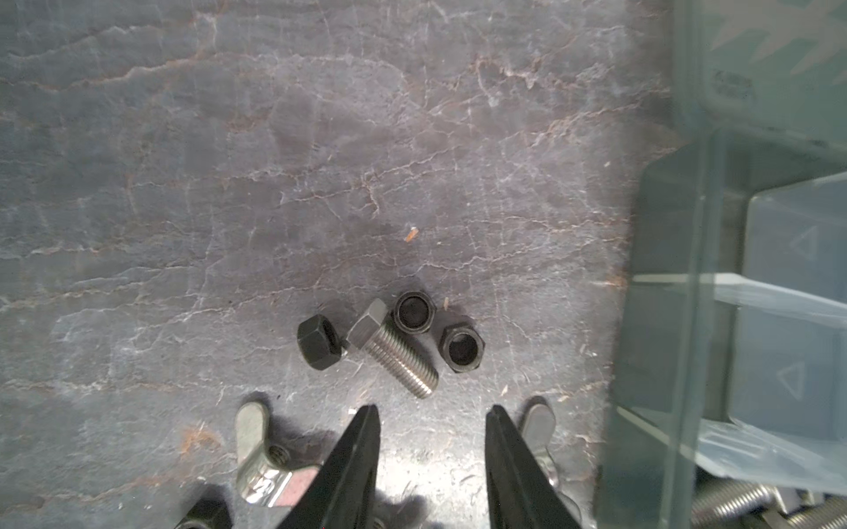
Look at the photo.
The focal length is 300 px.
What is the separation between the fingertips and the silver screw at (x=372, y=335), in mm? 48
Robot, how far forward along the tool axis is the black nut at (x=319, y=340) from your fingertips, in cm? 4.1
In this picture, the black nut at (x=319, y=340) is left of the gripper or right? left
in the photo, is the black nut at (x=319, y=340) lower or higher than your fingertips higher
